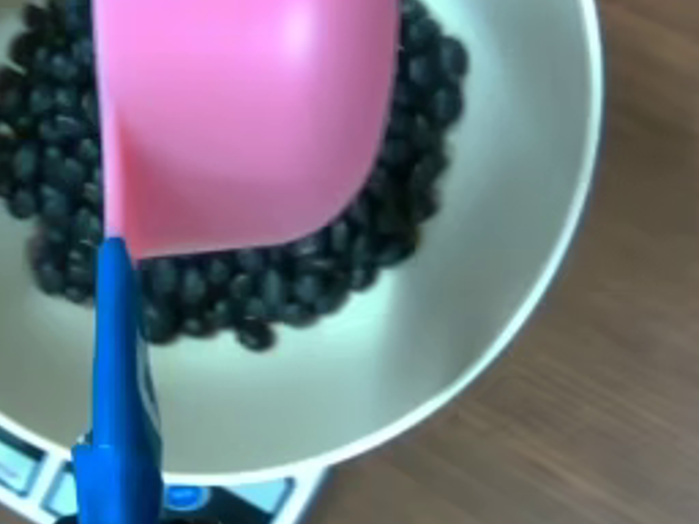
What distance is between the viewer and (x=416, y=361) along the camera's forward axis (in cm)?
21.3

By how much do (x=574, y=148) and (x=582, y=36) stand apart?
22mm

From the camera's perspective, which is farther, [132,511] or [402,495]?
[402,495]

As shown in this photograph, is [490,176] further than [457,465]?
No

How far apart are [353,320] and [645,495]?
0.389ft

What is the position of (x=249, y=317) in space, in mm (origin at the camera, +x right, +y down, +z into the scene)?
(-28, 16, 247)

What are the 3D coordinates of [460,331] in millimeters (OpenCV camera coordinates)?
(23, 15, 208)

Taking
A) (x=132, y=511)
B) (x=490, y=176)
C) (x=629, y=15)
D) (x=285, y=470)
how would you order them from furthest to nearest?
(x=629, y=15), (x=490, y=176), (x=285, y=470), (x=132, y=511)

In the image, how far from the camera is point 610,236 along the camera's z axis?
293 millimetres

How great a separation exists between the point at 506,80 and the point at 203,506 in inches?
6.13

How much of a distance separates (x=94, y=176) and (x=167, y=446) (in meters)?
0.076

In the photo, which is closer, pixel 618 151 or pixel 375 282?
pixel 375 282

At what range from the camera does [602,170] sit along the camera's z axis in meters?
0.291

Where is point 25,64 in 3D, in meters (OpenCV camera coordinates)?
(-0.088, -0.054, 0.230)

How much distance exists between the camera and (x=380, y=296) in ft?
0.803

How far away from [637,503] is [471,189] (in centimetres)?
12.6

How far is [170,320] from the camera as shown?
24.0 cm

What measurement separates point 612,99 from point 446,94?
0.074 m

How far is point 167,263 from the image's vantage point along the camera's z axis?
237 mm

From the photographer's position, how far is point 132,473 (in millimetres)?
71

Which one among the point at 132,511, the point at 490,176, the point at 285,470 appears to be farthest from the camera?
the point at 490,176

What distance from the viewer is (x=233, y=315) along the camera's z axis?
0.247 m

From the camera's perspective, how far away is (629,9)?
287 millimetres
